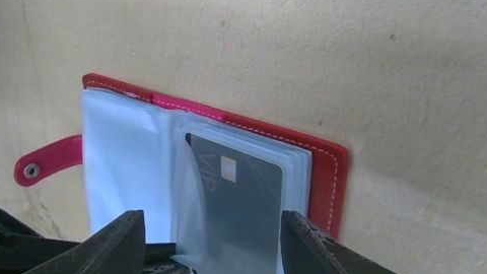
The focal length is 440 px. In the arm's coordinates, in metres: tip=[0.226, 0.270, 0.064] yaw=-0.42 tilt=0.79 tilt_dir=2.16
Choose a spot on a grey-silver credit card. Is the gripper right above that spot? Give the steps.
Grey-silver credit card: at (238, 221)
Where the gripper would land: (276, 179)
Gap right in the image ≈ -0.020 m
Gap up in the image ≈ -0.030 m
Image right, in the arm's axes = (cos(yaw), sin(yaw)) = (cos(-0.42), sin(-0.42)) = (0.913, -0.408)
Image up, in the arm's axes = (-sin(yaw), cos(yaw)) = (0.408, 0.913)
Move = gap right × image right + gap up × image up = -0.020 × (0.913, -0.408) + (-0.030) × (0.408, 0.913) = (-0.030, -0.019) m
Target = tip + move = (0.226, 0.270) + (-0.030, -0.019) = (0.196, 0.251) m
Distance to move = √((-0.030)² + (-0.019)²) = 0.036 m
Lined up (within 0.02 m)? 0.036 ≥ 0.02, so no
